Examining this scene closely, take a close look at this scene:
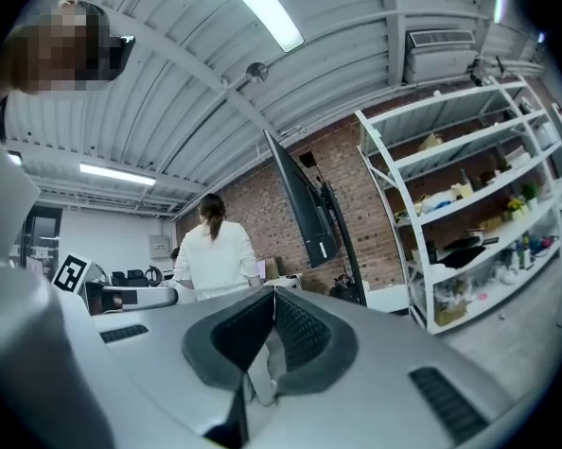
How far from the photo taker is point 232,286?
79.3 centimetres

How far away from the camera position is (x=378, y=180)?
1341 mm

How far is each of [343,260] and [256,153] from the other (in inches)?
78.88

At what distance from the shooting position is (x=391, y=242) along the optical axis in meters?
1.317

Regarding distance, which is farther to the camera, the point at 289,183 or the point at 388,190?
the point at 388,190

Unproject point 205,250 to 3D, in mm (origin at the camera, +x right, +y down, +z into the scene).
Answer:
(-443, 155, 779)

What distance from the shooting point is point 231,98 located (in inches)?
45.34

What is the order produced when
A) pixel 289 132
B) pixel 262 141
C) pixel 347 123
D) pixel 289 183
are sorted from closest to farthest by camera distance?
pixel 289 183, pixel 347 123, pixel 289 132, pixel 262 141

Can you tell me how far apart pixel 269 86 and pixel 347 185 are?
1.506m

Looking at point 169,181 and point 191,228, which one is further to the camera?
point 191,228

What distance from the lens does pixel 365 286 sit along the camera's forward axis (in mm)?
1412

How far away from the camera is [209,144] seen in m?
1.894

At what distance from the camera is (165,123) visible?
1.241 m

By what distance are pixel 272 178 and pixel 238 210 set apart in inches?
31.84

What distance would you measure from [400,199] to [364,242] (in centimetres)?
59.9

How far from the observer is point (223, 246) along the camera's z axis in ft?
2.625

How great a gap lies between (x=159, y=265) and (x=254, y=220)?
3102 mm

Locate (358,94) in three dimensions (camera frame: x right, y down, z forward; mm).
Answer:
(1156, -1873, 1495)

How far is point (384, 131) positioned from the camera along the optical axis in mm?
1013

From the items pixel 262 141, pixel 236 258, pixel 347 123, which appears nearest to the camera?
pixel 236 258

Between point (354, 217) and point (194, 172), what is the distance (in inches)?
111.92

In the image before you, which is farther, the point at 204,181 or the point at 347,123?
the point at 204,181

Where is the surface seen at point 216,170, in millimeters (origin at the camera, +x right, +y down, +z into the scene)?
(-1298, -1081, 2593)
